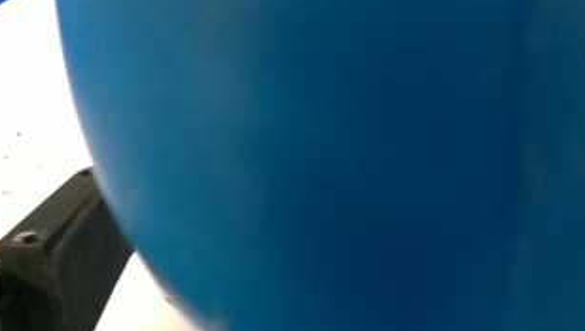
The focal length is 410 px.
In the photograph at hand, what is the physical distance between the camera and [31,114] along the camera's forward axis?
0.23 m

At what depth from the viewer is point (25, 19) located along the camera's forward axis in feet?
0.97

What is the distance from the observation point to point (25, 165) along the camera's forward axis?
209mm

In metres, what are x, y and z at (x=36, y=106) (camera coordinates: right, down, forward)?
(-0.157, -0.036, 0.237)

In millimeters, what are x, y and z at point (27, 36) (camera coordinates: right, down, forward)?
(-195, -95, 282)

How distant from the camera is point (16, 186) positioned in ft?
0.66

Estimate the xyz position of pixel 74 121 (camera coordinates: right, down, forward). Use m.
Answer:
(-0.127, -0.025, 0.228)

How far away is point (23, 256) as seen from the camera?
70mm

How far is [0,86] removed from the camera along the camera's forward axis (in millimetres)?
250

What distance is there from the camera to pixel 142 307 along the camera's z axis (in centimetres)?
16.5

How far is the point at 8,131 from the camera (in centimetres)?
22.5

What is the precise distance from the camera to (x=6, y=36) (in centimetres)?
28.3
